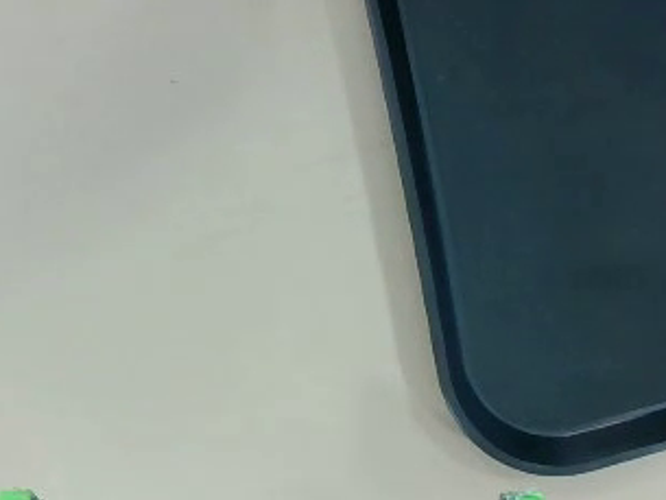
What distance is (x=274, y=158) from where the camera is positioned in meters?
0.311

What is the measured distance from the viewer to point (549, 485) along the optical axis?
0.337 metres

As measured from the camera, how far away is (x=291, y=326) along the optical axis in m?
0.319

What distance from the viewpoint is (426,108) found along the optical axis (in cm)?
31.1

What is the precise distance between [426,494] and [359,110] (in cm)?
16.6

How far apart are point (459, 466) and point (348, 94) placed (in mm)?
164

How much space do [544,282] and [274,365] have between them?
11.8 centimetres

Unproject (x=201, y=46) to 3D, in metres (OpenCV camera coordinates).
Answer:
(-0.051, -0.081, 0.304)

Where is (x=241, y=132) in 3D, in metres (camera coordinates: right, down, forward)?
(-0.036, -0.047, 0.309)

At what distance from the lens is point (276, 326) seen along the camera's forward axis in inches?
12.55

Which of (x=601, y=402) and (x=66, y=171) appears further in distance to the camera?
(x=601, y=402)

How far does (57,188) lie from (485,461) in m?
0.215

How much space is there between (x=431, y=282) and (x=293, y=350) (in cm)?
6.2

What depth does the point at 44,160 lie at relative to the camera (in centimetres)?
30.3

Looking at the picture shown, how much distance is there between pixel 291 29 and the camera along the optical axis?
0.307 metres

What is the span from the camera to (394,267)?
32.0cm

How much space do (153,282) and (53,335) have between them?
48 mm

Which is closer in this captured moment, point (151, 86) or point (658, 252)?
point (151, 86)

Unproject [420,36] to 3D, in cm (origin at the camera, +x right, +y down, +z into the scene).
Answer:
(3.5, -8.6, 30.8)

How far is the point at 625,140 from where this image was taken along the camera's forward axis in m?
0.320

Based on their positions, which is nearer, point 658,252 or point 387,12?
point 387,12
